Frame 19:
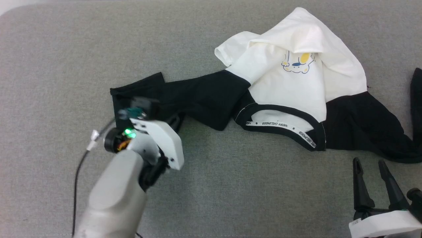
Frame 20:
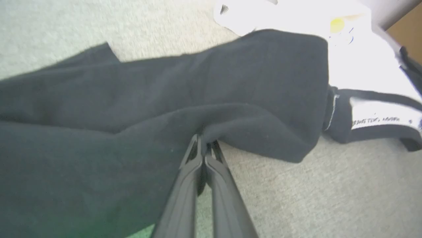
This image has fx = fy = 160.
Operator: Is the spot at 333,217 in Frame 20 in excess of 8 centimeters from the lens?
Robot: Yes
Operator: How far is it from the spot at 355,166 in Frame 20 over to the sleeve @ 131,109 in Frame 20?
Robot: 21.3 centimeters
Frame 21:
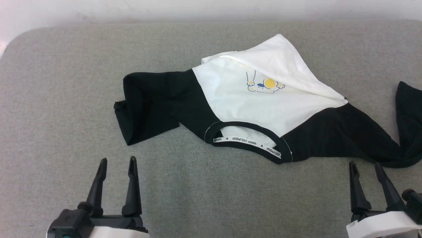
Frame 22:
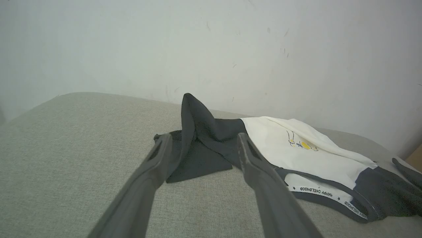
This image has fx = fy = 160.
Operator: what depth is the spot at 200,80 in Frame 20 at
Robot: 12.2 centimeters
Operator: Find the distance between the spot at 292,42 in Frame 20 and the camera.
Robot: 13.3 centimeters
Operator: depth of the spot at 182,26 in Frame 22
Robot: 51.8 centimeters
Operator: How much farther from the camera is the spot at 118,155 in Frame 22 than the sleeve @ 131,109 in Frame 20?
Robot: 15.2 centimeters
